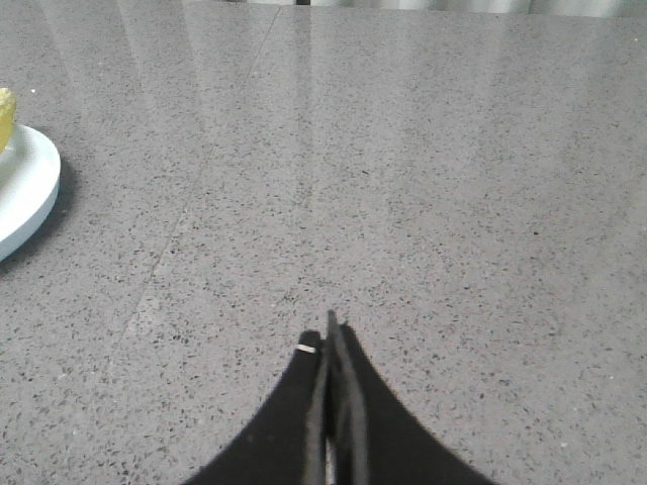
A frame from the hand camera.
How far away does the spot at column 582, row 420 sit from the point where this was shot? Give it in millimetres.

234 mm

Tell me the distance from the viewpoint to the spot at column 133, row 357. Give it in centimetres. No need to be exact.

26 cm

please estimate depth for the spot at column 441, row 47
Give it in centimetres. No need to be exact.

55 cm

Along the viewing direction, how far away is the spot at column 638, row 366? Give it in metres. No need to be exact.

0.26 m

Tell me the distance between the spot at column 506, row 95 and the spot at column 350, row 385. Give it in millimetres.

445 mm

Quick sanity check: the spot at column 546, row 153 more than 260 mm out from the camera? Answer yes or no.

Yes

